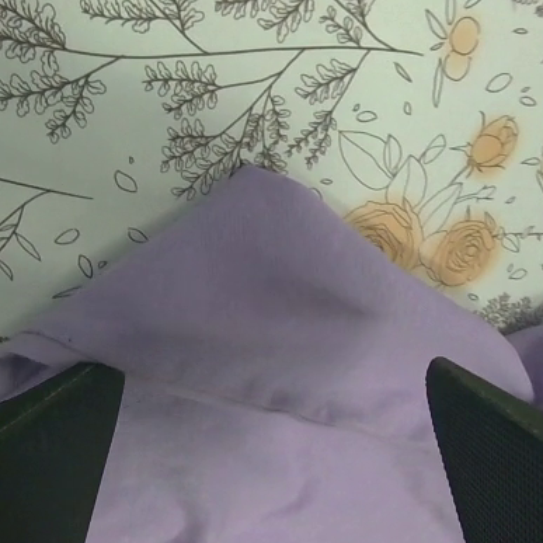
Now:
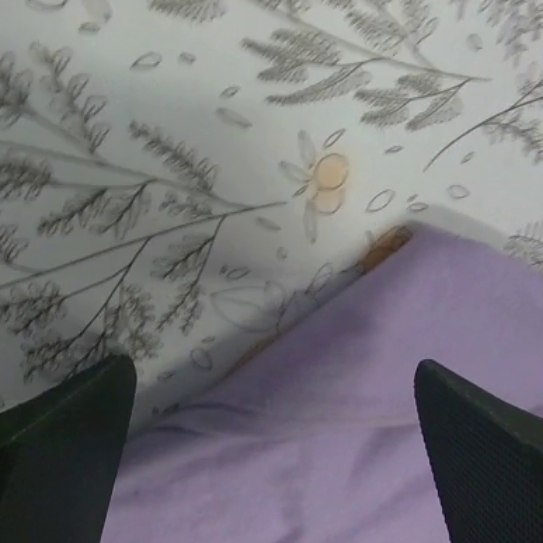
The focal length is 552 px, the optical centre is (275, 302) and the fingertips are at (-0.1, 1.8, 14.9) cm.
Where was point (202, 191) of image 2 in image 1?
[357, 17]
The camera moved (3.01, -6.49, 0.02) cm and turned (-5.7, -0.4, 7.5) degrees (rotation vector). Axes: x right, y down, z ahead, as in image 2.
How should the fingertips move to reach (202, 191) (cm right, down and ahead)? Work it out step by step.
Same point in image 1: (357, 17)
Lens distortion: small
Without the rotation = (357, 17) rotated by (5.7, 0.4, -7.5) degrees = (322, -66)
Shift in y = -66 - 191 = -257 px
Pixels from centre = -66 - 302 = -368 px
Depth = (focal length · move down - pixels from centre · move ahead) / shift = (552 · (-6.49) - (-368) · 0.02) / (-257) = (-3582.48 - (-7.36)) / (-257) = -3575.12 / (-257) = 13.9 cm
Right of the camera = (x - centre x) · depth / focal length = (202 - 275) · 13.9 / 552 = -1.8 cm
Down from the camera = (y - centre y) · depth / focal length = (191 - 302) · 13.9 / 552 = -2.8 cm
From the fingertips = (right, down, depth) - fingertips = (-1.8, -2.8, 13.9) - (-0.1, 1.8, 14.9) = (-1.7, -4.6, -1.0) cm
Is that point where the fingertips would close? no
